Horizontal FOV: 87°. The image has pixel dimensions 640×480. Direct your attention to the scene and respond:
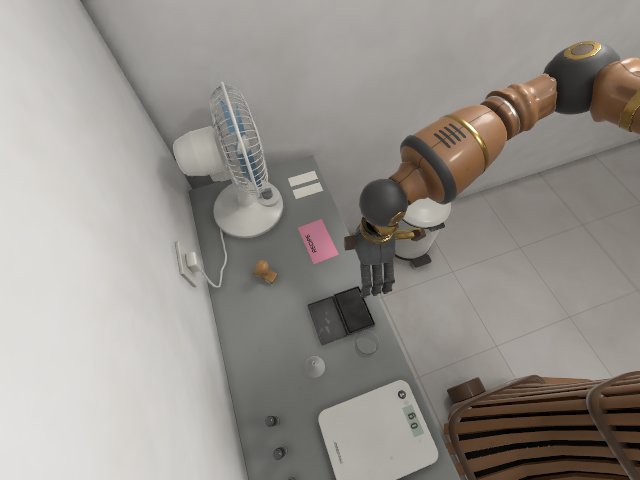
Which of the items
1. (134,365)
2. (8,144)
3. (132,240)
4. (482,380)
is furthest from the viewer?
(482,380)

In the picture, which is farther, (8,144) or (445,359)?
(445,359)

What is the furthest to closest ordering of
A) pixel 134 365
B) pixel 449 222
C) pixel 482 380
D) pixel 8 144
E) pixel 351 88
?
pixel 449 222 → pixel 482 380 → pixel 351 88 → pixel 134 365 → pixel 8 144

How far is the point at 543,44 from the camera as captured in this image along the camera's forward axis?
3.804 ft

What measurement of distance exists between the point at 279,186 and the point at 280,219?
123mm

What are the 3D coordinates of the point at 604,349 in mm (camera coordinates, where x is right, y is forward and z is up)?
(1303, 1557, -502)

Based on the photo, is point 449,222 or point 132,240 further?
point 449,222

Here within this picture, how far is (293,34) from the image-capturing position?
2.755 feet

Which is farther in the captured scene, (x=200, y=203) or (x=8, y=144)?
(x=200, y=203)

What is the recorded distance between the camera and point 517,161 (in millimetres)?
1829

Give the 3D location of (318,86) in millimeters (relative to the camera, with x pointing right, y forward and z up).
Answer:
(-4, 993, 448)

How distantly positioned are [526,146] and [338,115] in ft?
3.806

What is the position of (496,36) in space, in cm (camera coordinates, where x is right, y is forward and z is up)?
(55.1, 106.1, 63.5)

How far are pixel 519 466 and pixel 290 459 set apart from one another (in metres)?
0.783

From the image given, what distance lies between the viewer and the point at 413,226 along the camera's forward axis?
4.912 ft

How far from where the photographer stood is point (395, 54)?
0.990 meters

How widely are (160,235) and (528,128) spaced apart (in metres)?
0.671

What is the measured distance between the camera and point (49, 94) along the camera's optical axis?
1.379ft

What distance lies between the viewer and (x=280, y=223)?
1010mm

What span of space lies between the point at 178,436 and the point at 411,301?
1.382 m

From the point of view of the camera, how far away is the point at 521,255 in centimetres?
178.8

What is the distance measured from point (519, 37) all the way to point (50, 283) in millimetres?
1375

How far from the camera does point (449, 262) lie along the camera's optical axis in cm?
178.1
